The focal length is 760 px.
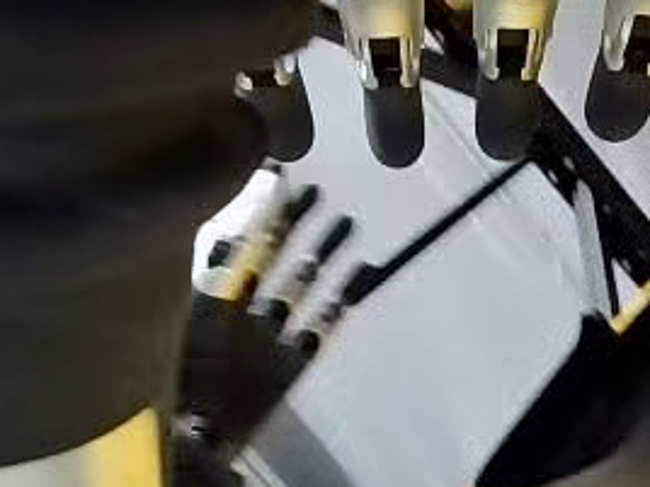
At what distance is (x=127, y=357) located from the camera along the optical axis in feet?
0.35

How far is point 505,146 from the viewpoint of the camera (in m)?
0.20

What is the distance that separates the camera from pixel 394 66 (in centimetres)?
17.3

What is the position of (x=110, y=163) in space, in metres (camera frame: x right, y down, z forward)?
(-0.019, -0.007, 0.075)

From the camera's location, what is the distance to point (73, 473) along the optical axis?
0.448 feet

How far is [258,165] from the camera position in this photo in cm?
8.7

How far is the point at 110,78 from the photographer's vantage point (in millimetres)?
66

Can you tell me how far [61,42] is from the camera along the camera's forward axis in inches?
2.42

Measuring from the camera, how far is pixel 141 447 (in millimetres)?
142

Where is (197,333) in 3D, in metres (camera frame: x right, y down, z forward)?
(-0.068, 0.050, 0.437)

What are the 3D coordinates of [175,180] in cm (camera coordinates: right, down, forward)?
(-1.4, -0.6, 7.9)

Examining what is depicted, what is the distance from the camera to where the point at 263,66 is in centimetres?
7.6
